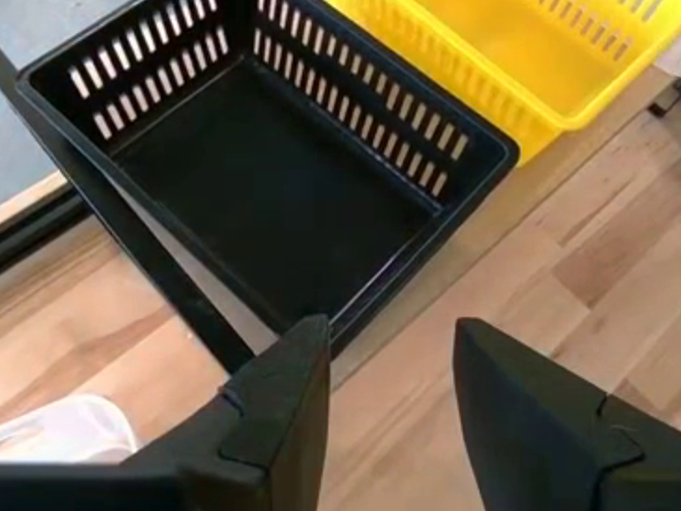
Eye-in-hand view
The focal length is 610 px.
(1) What movement along the gripper's own three axes takes its tips to the black basket near (262, 133)?
A. right 0.051 m / up 0.006 m / forward 0.189 m B. left 0.051 m / up 0.006 m / forward 0.189 m
Solution: B. left 0.051 m / up 0.006 m / forward 0.189 m
(2) What movement along the gripper's own three axes takes its tips to the yellow basket near (512, 4)?
A. left 0.085 m / up 0.066 m / forward 0.281 m B. right 0.085 m / down 0.066 m / forward 0.281 m C. right 0.085 m / up 0.066 m / forward 0.281 m D. left 0.085 m / down 0.066 m / forward 0.281 m
Solution: C. right 0.085 m / up 0.066 m / forward 0.281 m
